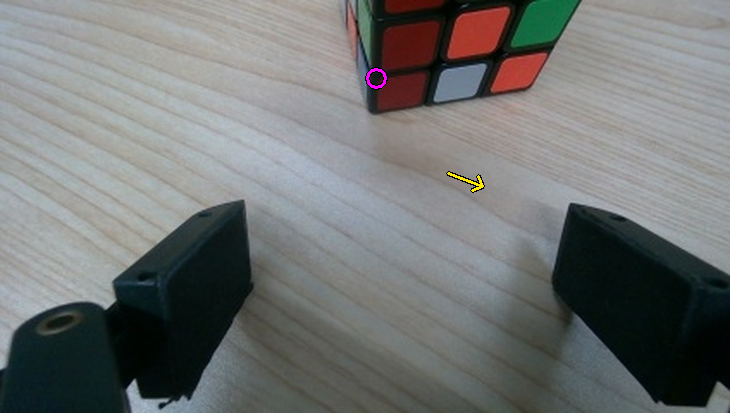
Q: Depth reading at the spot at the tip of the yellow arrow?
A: About 4.4 inches.
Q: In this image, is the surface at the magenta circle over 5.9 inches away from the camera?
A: No.
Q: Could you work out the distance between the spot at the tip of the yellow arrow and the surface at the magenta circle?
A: About 1.8 inches.
